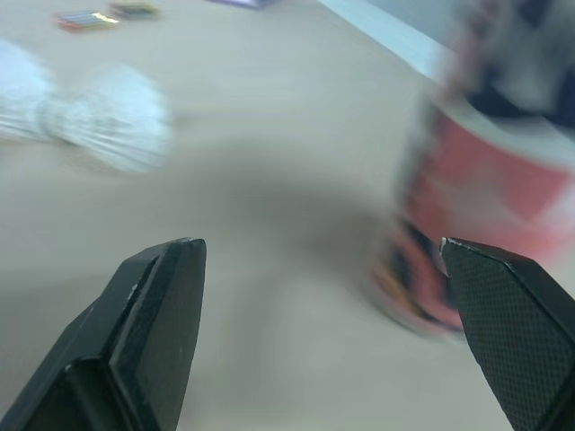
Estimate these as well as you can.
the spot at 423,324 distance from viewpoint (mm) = 140
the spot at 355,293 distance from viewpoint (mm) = 153
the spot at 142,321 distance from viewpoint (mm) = 61
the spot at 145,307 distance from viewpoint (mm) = 63
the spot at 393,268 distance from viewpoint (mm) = 143
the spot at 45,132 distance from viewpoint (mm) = 210
